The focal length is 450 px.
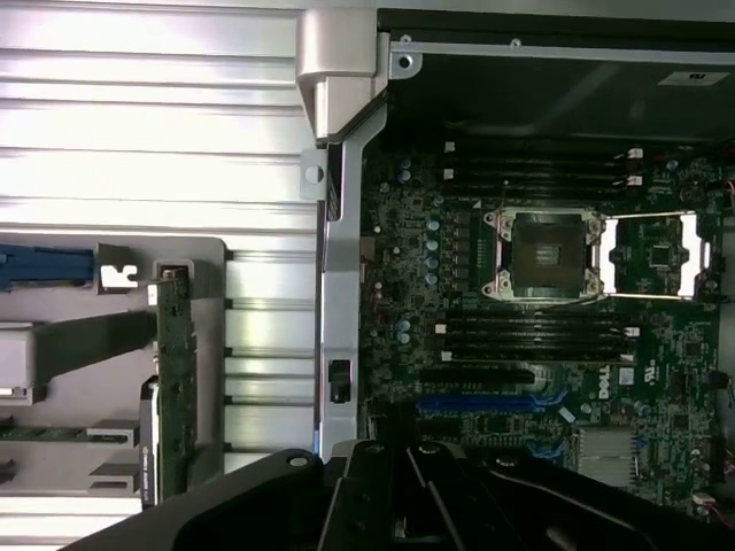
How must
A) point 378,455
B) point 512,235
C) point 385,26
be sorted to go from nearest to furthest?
point 378,455
point 385,26
point 512,235

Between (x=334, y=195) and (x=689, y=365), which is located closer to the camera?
(x=334, y=195)

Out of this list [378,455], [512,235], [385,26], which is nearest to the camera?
[378,455]

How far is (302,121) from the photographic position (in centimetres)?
36.9

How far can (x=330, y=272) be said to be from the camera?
0.663 feet

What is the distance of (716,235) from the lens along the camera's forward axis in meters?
0.358

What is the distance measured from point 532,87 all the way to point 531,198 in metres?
0.112

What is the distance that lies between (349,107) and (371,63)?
2.1 cm

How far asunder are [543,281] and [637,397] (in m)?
0.122

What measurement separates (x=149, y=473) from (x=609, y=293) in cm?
35.0

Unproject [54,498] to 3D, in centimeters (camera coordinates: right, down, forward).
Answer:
(-26.0, 18.1, 37.2)

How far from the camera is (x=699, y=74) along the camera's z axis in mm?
239

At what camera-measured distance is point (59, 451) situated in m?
0.365

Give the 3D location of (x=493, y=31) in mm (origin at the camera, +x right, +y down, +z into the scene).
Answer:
(57, -112, 201)

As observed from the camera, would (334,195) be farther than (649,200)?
No

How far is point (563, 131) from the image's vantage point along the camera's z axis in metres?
0.341

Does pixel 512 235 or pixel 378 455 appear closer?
pixel 378 455

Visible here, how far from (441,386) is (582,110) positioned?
0.221m

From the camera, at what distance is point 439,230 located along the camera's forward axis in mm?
352

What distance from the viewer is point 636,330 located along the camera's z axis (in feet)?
1.110

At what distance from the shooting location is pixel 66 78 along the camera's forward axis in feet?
1.198

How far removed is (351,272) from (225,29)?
0.282m

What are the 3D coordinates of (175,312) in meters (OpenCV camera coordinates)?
(-0.129, 0.021, 0.304)
